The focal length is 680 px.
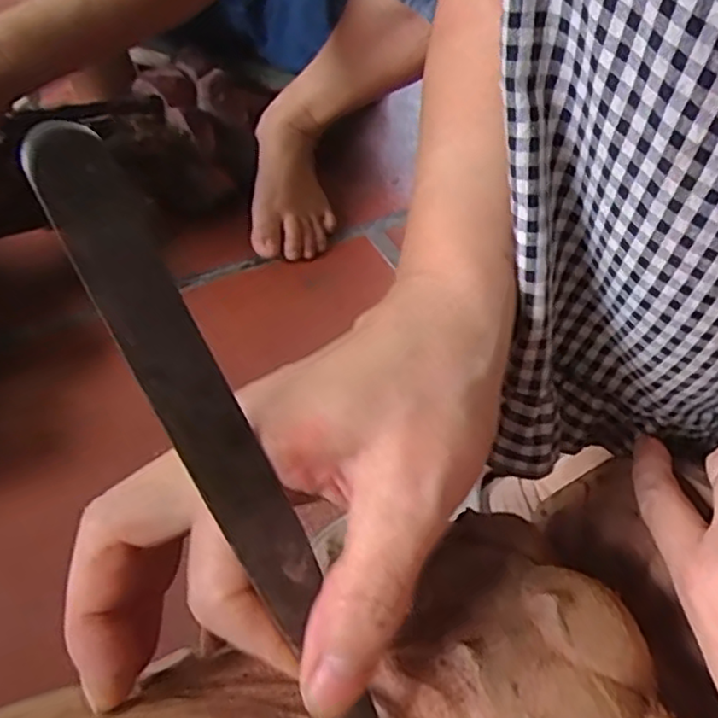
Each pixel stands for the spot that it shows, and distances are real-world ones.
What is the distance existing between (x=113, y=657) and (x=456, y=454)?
0.355 feet

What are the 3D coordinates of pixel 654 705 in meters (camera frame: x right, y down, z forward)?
(0.081, 0.094, 0.189)

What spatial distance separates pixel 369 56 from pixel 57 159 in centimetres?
50.0

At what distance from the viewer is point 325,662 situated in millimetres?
176

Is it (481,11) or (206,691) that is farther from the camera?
(481,11)

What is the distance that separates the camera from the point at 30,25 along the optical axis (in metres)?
0.44

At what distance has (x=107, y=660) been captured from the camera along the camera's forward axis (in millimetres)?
193

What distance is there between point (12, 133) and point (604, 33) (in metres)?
0.52

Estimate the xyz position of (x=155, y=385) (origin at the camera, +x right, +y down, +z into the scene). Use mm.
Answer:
(-48, 6, 165)

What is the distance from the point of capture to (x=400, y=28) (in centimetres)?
55.3

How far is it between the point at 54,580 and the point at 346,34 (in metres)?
0.49

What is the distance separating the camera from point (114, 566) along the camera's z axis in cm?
19.5

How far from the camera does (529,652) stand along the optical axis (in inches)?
7.69

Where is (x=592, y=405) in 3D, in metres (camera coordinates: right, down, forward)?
(0.093, 0.018, 0.270)

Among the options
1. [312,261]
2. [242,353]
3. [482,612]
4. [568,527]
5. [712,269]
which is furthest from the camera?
[312,261]

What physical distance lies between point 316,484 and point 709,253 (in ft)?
0.41

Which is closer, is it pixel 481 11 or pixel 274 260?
pixel 481 11

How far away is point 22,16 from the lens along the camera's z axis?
0.43m

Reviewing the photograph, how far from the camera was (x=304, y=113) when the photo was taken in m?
0.65

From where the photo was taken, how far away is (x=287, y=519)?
0.594 ft

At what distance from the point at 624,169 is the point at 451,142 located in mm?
70

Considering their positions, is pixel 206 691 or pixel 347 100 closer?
pixel 206 691

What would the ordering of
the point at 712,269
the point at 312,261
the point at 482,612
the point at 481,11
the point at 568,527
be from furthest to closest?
1. the point at 312,261
2. the point at 568,527
3. the point at 481,11
4. the point at 482,612
5. the point at 712,269
